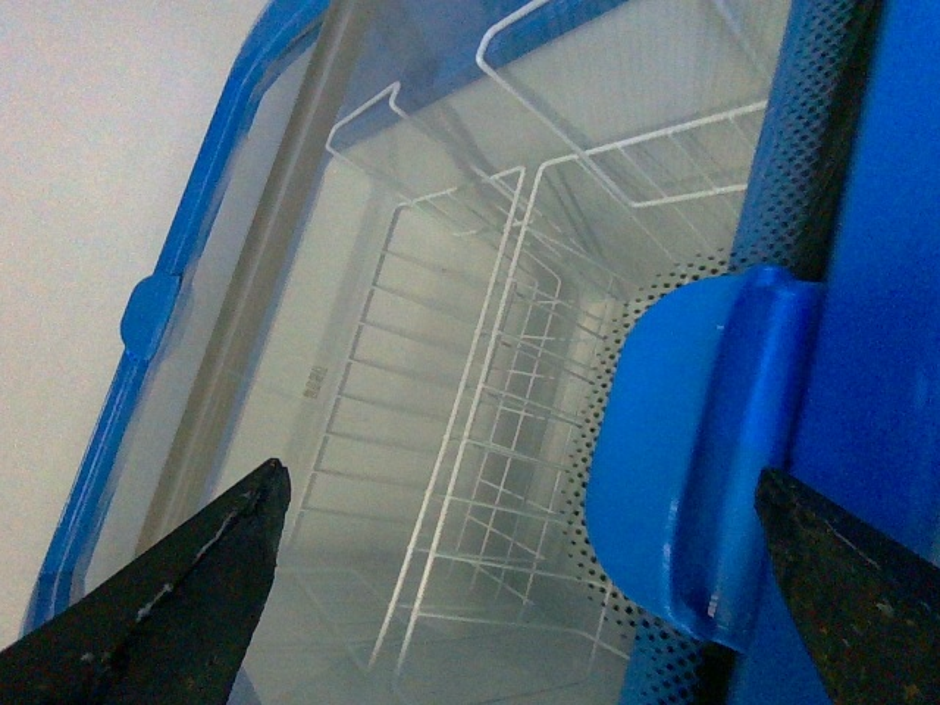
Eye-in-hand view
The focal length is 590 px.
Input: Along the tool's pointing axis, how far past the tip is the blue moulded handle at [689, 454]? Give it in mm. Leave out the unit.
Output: 12
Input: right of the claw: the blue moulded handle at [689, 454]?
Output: yes
